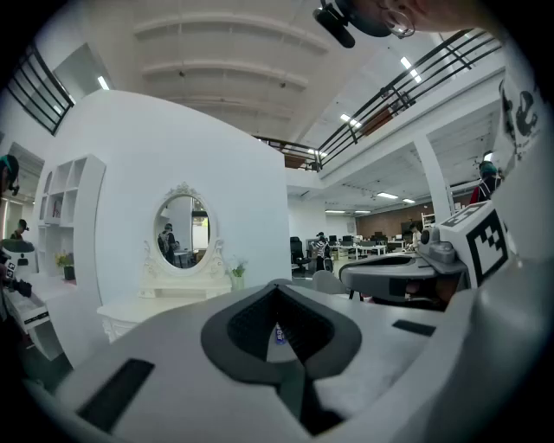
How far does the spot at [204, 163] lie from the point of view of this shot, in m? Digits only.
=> 1.00
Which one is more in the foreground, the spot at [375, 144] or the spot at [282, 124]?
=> spot at [375, 144]
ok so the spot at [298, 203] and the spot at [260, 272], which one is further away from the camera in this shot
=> spot at [298, 203]
